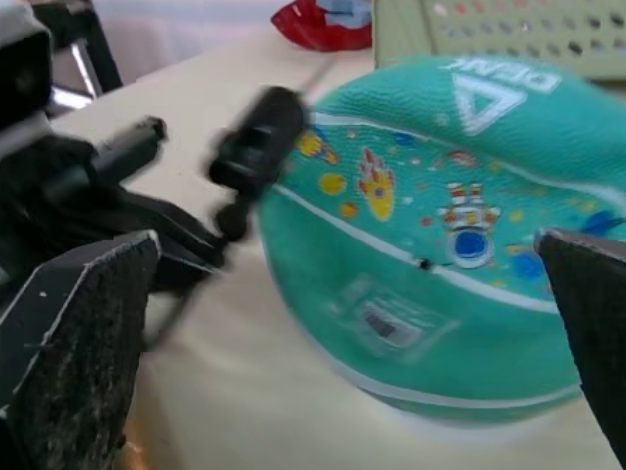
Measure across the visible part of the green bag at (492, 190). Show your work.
Real size ~ 14.5 cm
Endpoints: (350, 379), (577, 79)
Size in the image = sqrt((577 - 350)**2 + (379 - 79)**2) = 376 px
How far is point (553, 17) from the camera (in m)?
0.47
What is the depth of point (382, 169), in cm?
25.5
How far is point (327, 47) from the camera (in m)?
0.74
